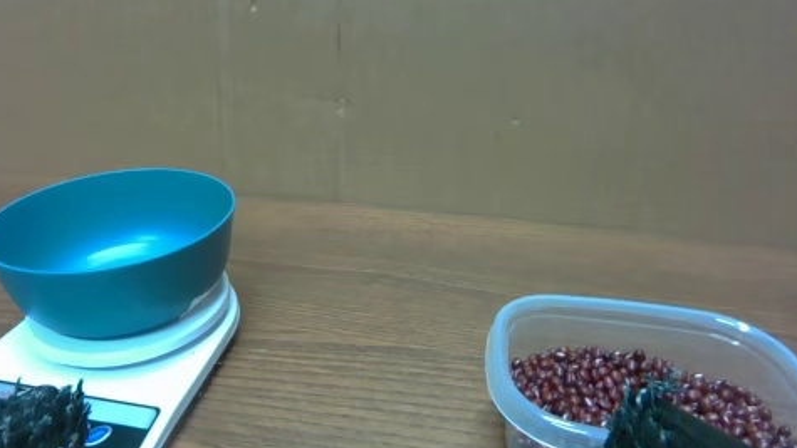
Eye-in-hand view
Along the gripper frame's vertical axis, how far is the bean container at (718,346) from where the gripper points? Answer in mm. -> Move 126 millimetres down.
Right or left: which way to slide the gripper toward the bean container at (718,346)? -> Right!
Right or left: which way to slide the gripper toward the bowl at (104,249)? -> Left!
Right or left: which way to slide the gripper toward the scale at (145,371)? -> Left!
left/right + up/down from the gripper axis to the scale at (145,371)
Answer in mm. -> It's 132 millimetres left and 162 millimetres down in the gripper's frame.
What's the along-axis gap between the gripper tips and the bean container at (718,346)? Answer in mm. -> 181 millimetres ahead.
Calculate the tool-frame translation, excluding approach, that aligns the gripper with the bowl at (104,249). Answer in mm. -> Aligning the claw with the bowl at (104,249) in the gripper's frame takes 203 millimetres left and 137 millimetres down.
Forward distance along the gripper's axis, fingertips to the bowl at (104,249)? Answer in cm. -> It's 31.7 centimetres.
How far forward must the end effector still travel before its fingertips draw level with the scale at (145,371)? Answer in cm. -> 20.0 centimetres in the pointing direction.
